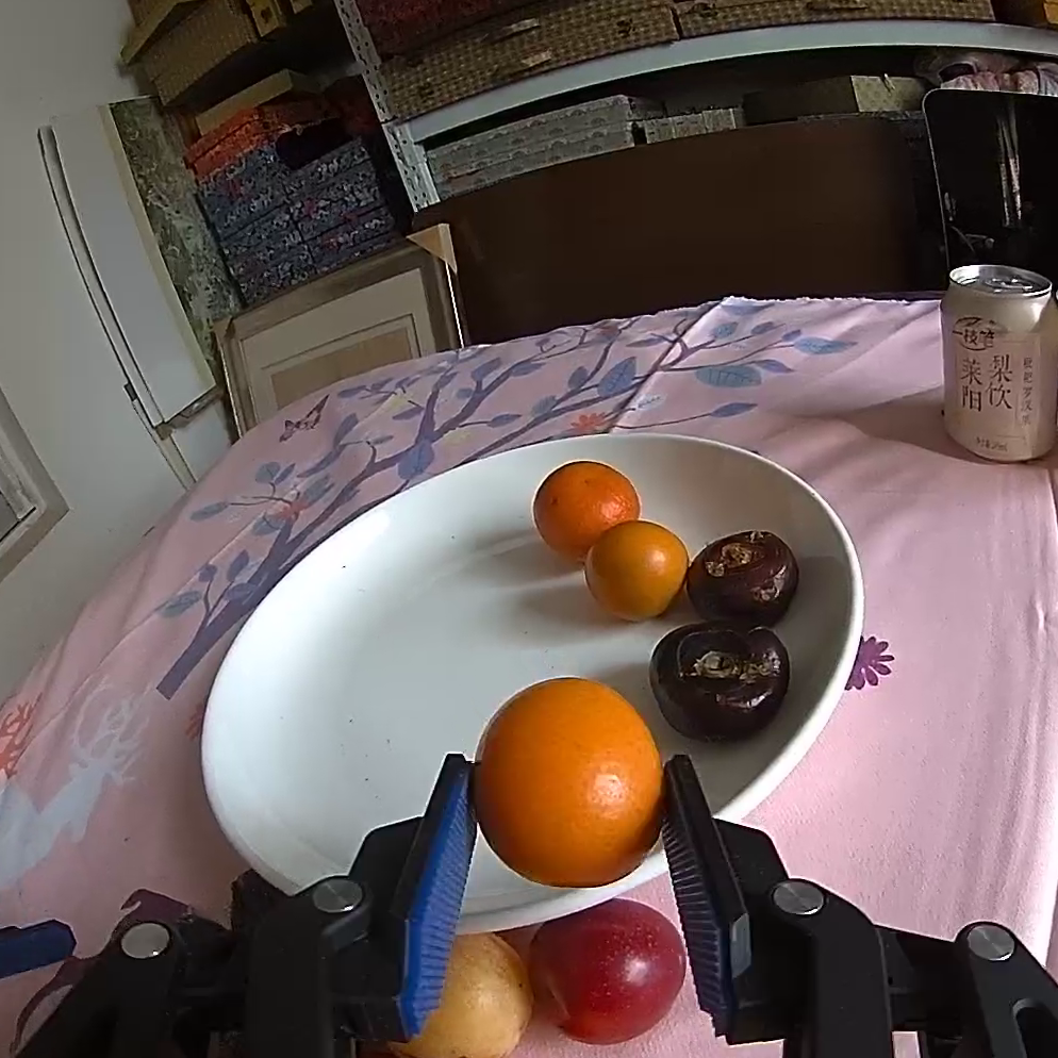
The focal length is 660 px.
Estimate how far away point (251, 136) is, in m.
1.085
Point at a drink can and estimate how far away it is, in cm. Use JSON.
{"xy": [1001, 312], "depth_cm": 22.7}
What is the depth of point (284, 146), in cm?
112.0
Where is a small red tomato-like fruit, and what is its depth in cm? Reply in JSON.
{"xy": [605, 965], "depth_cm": 13.4}
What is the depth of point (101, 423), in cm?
111.2
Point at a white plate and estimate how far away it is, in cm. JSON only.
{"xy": [385, 648], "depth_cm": 28.6}
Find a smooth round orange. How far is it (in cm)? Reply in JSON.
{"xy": [568, 764], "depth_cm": 10.8}
